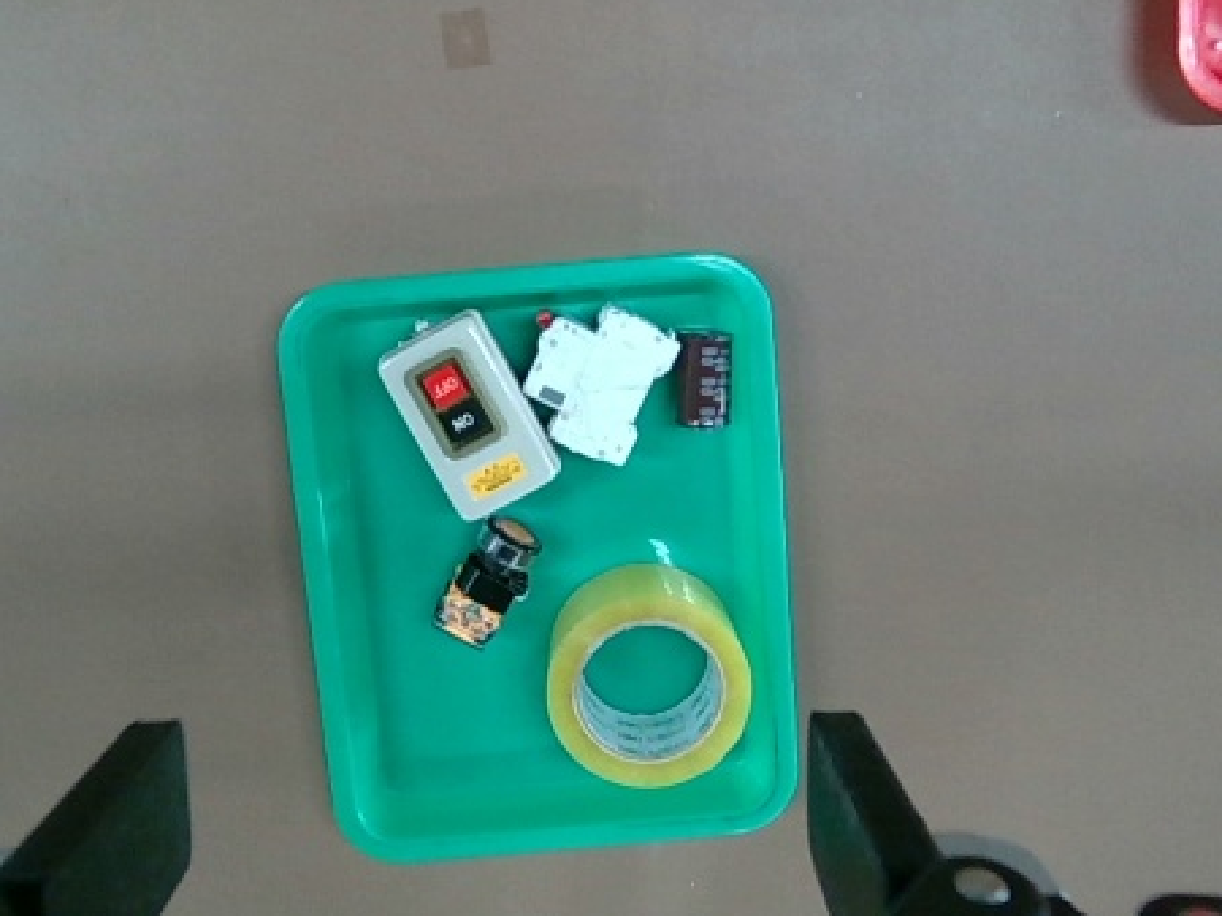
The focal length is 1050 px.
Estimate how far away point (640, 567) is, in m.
0.595
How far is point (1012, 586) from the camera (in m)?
0.609
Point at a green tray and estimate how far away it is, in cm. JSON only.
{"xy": [448, 762], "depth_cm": 61.8}
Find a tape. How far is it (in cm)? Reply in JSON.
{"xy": [643, 749], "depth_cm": 57.8}
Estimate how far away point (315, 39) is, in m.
0.563
